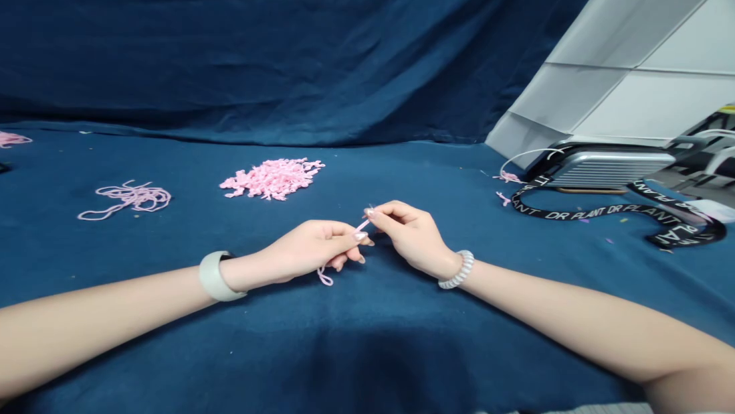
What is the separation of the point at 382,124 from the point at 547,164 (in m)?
0.378

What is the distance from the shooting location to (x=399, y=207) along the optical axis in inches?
9.75

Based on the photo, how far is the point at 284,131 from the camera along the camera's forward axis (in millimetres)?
558

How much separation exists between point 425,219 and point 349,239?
9.2cm

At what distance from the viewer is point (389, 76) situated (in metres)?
0.475

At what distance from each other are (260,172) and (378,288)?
0.335 m

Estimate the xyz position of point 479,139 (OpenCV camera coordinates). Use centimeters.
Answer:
(33.9, -27.3, 67.3)

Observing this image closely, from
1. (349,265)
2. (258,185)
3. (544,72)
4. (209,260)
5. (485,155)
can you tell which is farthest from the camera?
(485,155)

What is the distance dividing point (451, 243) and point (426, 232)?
0.356 feet

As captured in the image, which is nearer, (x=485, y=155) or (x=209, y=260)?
(x=209, y=260)

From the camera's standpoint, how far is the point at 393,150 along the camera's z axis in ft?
2.001

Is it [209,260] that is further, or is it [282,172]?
[282,172]

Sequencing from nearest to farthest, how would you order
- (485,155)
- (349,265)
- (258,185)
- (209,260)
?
1. (209,260)
2. (349,265)
3. (258,185)
4. (485,155)

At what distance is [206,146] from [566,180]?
0.831 metres

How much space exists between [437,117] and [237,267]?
0.663m

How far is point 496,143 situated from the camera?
26.50 inches

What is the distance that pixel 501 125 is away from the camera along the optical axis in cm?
63.7

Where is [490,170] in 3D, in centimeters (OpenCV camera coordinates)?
(30.2, -11.8, 54.2)

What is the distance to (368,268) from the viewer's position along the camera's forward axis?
0.260m

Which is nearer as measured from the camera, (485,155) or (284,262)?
(284,262)

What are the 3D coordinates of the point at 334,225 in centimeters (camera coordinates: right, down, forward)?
(-3.7, 2.7, 23.0)

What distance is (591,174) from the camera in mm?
436

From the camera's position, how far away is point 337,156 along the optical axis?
53.0 cm
